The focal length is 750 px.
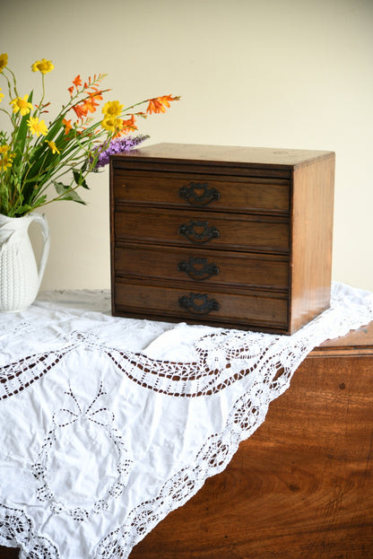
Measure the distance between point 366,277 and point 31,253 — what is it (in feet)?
3.41

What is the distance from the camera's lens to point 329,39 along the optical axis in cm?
201

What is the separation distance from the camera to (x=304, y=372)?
4.41 ft

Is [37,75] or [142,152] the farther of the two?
[37,75]

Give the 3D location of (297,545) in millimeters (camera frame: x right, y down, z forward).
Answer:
(203, 489, 1380)

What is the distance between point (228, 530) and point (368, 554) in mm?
270

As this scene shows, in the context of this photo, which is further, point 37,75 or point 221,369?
point 37,75

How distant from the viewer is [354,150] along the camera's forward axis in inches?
81.7

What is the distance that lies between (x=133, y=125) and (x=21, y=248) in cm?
33

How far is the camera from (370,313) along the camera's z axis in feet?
4.92

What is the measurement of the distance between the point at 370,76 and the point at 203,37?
1.53ft

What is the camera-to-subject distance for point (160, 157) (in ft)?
4.62

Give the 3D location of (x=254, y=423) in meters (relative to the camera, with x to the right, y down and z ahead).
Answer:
(0.12, 0.25, 1.30)

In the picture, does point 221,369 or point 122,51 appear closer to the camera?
point 221,369

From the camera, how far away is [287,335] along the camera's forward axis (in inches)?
54.2

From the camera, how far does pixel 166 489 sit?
50.1 inches

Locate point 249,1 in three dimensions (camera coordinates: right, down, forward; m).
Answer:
(0.17, -0.74, 1.99)

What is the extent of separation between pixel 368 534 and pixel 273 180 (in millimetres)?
669

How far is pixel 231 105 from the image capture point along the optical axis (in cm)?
204

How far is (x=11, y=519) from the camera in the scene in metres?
1.27

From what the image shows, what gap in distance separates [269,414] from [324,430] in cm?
10
